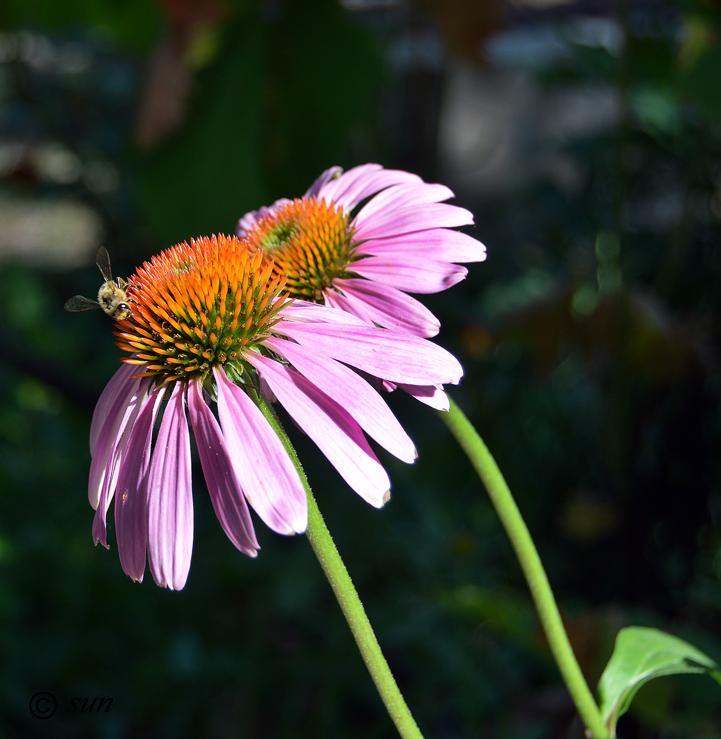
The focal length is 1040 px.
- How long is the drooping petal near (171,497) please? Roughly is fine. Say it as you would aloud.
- three centimetres
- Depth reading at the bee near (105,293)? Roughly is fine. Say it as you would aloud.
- twenty-two centimetres
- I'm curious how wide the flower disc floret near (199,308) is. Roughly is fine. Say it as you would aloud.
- three centimetres
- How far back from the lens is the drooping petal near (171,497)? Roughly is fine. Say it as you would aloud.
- seventeen centimetres
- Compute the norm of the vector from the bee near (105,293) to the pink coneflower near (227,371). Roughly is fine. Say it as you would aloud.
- four centimetres
